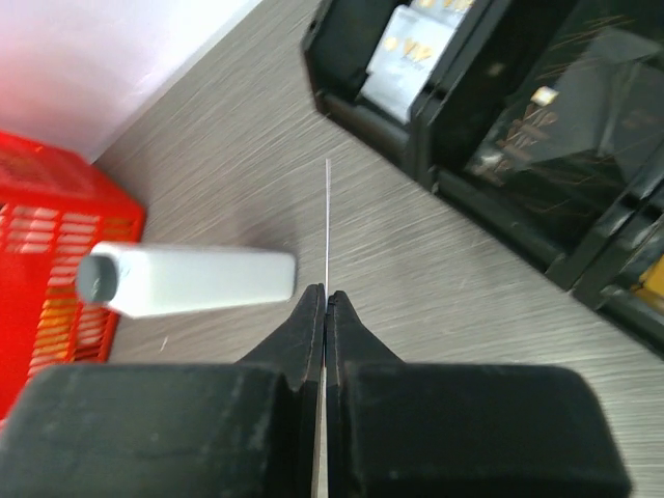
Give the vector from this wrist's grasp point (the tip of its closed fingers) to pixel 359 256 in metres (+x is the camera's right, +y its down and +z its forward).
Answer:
(0.025, -0.011, 0.206)

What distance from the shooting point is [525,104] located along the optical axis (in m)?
0.266

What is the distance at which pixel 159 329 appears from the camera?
54.2cm

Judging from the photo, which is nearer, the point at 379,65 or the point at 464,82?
the point at 464,82

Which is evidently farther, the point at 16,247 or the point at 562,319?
the point at 16,247

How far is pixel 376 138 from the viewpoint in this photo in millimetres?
300

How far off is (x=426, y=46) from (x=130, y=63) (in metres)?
0.428

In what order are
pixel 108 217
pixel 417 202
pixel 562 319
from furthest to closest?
pixel 108 217, pixel 417 202, pixel 562 319

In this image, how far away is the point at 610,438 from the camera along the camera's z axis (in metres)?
0.032

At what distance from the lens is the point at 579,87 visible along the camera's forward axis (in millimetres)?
251

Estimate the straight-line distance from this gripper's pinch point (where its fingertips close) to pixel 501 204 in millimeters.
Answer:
151

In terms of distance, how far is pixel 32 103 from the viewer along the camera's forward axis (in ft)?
1.882

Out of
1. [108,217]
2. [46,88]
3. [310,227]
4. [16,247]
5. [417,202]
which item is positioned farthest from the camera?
[46,88]

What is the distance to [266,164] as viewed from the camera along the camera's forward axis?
0.428 m

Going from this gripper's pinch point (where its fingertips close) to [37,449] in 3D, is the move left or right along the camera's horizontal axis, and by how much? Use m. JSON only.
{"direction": "left", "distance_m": 0.020}

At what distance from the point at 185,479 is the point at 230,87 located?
19.40 inches

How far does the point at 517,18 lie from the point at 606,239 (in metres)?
0.132

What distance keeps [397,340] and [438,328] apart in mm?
37

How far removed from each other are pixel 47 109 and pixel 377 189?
54.1 centimetres

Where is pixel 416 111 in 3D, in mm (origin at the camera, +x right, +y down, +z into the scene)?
(49, -81, 241)

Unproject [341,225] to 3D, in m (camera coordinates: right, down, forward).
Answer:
(0.007, -0.021, 0.368)

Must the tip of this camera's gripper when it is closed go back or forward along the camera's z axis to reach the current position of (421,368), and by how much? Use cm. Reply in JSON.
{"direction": "back", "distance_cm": 11.5}

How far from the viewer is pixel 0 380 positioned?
1.650 ft

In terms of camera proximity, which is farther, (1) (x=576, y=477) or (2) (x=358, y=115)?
(2) (x=358, y=115)

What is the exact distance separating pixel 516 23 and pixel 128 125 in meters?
0.567

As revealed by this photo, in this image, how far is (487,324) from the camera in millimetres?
290

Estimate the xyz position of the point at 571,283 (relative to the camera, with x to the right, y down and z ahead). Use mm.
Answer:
(132, 19, 223)
